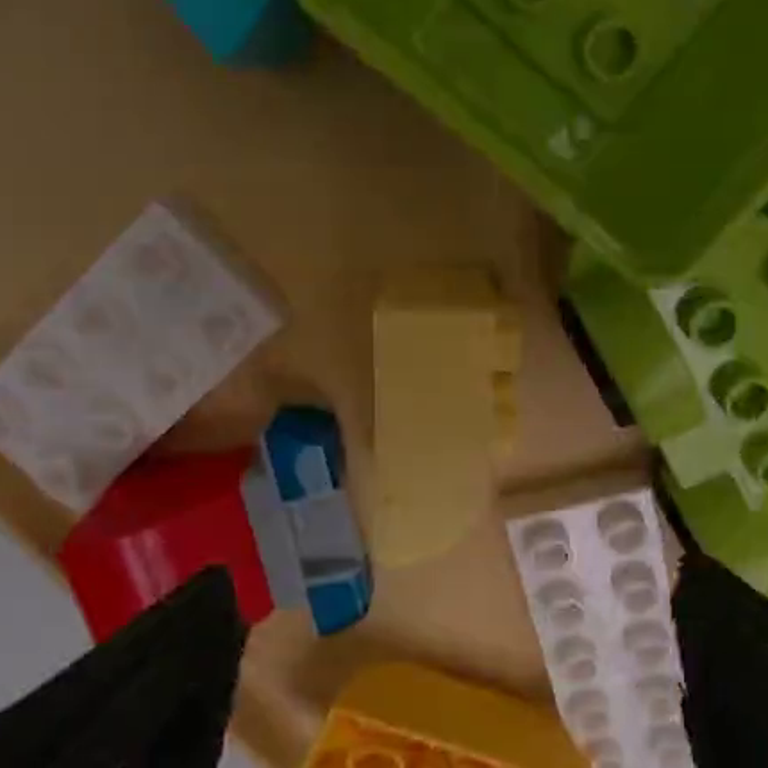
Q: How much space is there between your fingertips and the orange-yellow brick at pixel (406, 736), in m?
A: 0.08 m
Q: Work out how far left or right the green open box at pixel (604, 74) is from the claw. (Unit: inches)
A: Right: 1 in
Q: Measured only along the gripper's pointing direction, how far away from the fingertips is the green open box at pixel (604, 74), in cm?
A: 5 cm
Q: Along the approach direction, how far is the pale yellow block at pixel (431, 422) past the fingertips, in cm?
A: 3 cm
